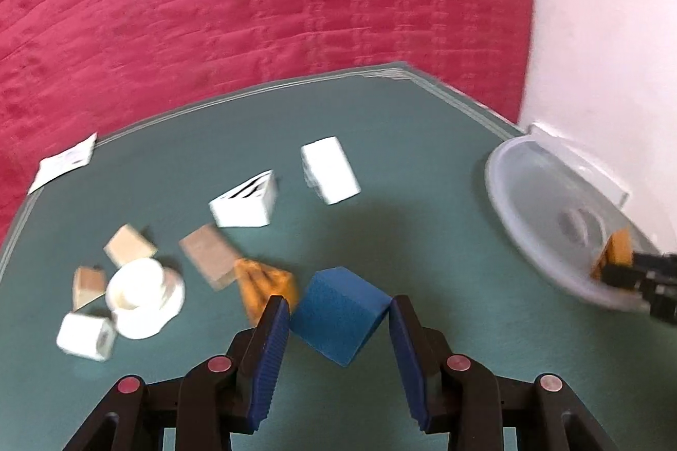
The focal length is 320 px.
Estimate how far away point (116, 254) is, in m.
0.223
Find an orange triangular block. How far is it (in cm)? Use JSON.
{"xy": [258, 280], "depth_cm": 19.0}
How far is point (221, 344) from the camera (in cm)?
18.9
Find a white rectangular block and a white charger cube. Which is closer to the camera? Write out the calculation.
White rectangular block: pixel (84, 336), depth: about 16.2 cm
White charger cube: pixel (327, 169), depth: about 28.5 cm
Compare the depths: 16.2 < 28.5
Closer: white rectangular block
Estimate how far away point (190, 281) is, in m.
0.227
